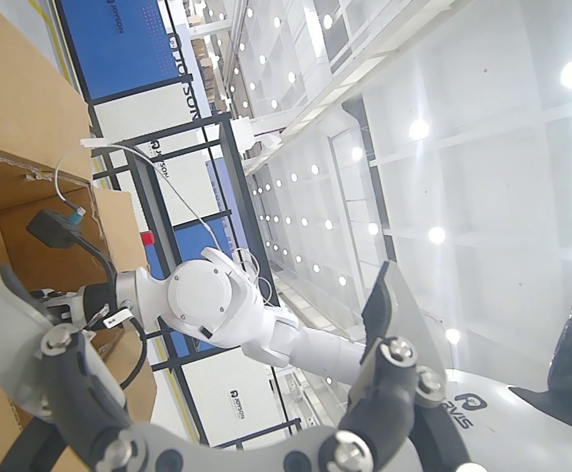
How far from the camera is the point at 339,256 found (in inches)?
257.32

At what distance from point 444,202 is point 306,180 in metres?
2.91

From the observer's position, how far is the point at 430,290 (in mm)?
4925

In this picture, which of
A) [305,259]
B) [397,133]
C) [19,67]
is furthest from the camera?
[305,259]

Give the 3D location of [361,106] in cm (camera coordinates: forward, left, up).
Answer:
(516.1, -120.7, 208.3)

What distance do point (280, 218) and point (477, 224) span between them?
3964 mm

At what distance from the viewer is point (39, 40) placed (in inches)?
86.11

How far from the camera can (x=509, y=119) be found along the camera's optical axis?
3.58 meters

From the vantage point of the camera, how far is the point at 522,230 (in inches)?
146.82

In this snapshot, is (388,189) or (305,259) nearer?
(388,189)

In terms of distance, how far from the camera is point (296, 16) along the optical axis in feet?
15.44

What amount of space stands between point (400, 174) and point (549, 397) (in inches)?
189.39

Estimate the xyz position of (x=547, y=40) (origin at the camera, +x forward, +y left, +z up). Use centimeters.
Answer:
(306.9, -247.1, 184.5)

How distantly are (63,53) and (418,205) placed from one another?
15.715 ft

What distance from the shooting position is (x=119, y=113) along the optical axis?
2.75 metres

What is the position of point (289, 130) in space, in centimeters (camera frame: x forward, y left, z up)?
(603.2, -6.0, 204.0)

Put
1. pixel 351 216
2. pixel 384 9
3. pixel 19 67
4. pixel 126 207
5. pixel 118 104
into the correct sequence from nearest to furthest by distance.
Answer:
pixel 19 67 < pixel 126 207 < pixel 118 104 < pixel 384 9 < pixel 351 216

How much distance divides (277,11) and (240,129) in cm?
200.5

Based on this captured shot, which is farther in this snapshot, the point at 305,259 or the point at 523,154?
the point at 305,259

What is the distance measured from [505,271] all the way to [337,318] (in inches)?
133.17

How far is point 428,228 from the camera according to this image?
15.532ft

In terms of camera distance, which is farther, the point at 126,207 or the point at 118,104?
the point at 118,104

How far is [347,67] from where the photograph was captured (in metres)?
4.46
